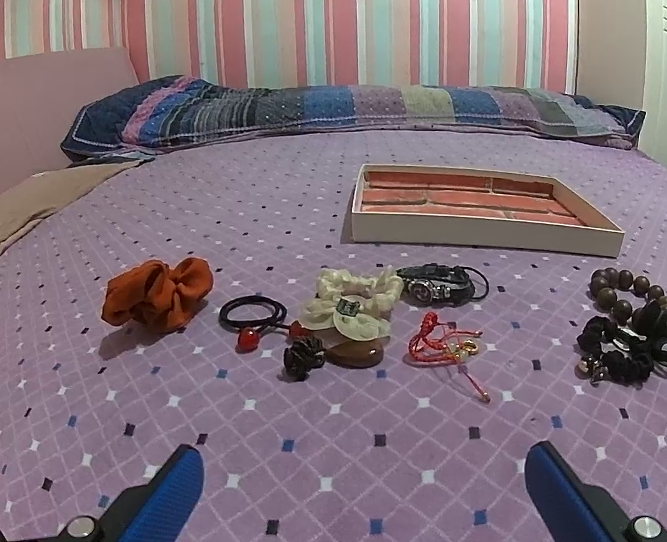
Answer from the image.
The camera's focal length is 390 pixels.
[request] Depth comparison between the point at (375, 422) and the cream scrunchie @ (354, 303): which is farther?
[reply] the cream scrunchie @ (354, 303)
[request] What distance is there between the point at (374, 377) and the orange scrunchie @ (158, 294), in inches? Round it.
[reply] approx. 7 in
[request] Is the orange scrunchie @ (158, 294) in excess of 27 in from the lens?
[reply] no
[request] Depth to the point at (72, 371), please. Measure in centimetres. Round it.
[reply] approx. 26 cm
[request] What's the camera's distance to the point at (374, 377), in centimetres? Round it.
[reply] approx. 24 cm
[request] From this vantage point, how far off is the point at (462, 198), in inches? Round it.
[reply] approx. 22 in
